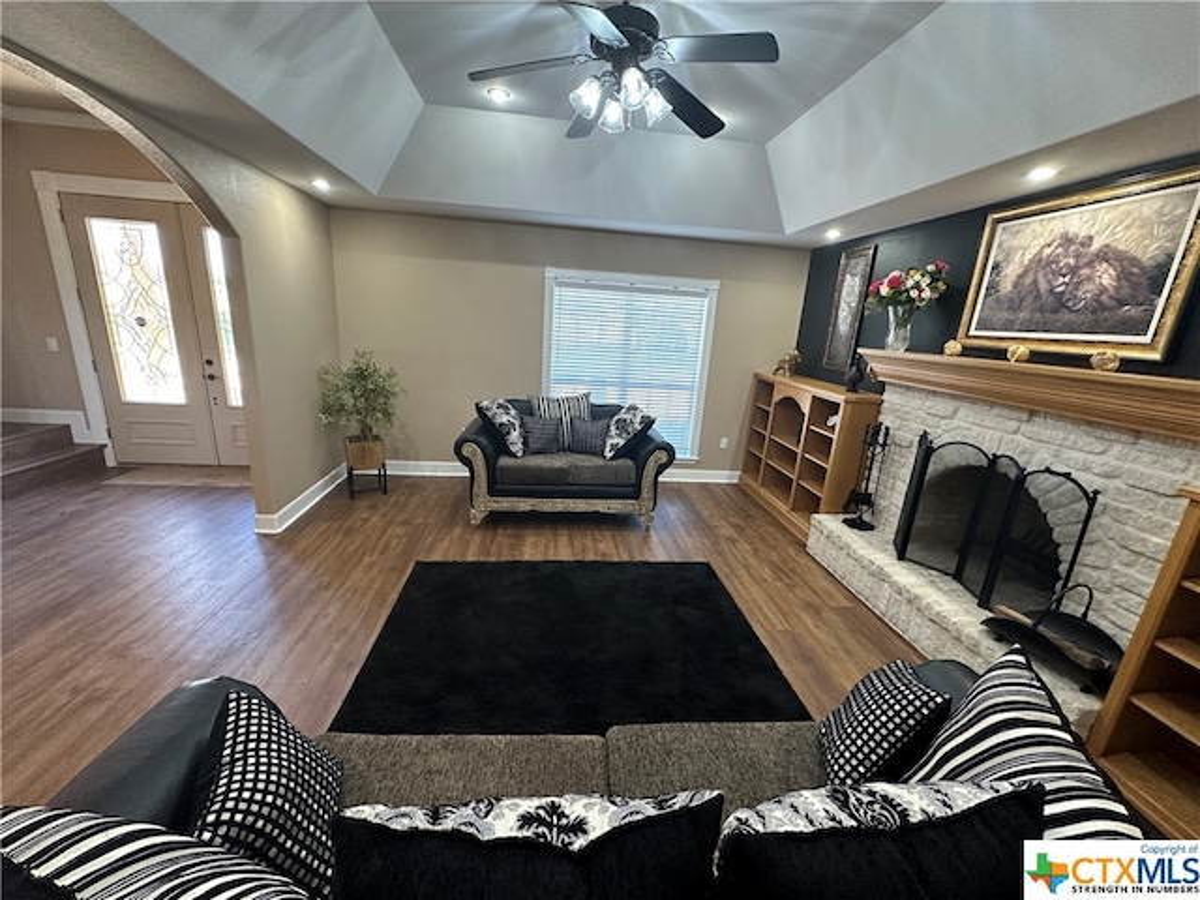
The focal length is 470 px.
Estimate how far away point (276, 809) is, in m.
0.86
